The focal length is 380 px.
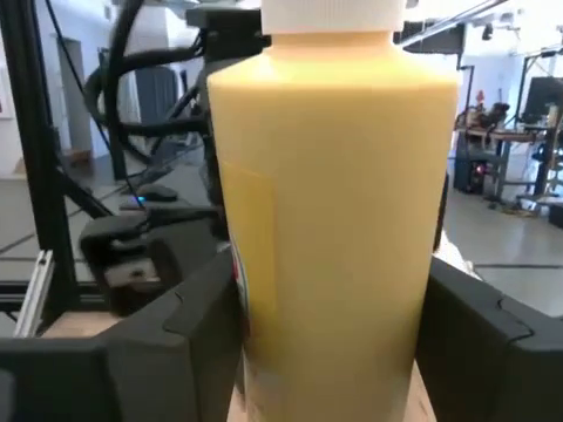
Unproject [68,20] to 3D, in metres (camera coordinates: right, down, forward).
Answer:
(-2.626, -2.357, 4.777)

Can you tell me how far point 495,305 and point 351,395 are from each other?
37mm

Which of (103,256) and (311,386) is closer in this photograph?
(311,386)

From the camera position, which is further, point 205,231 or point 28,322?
point 28,322

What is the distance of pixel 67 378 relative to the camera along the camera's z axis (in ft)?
0.118

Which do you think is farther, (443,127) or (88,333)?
(88,333)

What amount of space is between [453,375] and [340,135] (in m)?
0.052

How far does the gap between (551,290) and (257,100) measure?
10.127 feet

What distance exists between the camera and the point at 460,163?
4791 mm

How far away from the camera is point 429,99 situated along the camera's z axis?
6.0 centimetres

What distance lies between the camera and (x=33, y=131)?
542mm

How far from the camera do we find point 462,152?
4.731m

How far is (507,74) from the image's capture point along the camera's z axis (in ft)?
15.350

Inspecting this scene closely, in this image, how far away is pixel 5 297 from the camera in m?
0.629

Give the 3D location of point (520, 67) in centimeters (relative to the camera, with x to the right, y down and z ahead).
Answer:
(298.8, -179.6, 463.8)

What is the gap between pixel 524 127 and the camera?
3907mm

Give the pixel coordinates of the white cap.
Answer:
(331,12)

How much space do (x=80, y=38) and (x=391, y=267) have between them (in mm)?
5859
